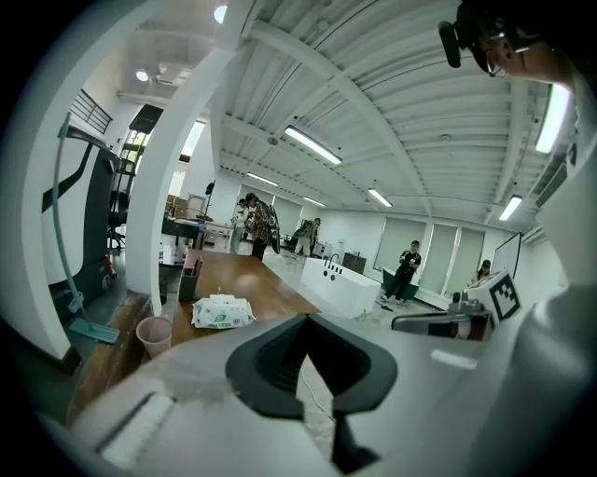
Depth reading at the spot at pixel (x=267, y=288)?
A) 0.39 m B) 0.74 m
B) 0.74 m
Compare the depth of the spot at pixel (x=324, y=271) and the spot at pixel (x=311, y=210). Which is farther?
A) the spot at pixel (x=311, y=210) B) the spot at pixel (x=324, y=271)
A) the spot at pixel (x=311, y=210)
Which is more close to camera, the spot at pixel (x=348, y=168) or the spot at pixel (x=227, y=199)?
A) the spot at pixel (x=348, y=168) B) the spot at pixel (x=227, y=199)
A) the spot at pixel (x=348, y=168)
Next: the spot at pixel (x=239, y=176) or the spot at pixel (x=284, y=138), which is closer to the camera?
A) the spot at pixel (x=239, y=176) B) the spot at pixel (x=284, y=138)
B) the spot at pixel (x=284, y=138)
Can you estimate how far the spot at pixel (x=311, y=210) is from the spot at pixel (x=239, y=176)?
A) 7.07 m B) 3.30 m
B) 3.30 m
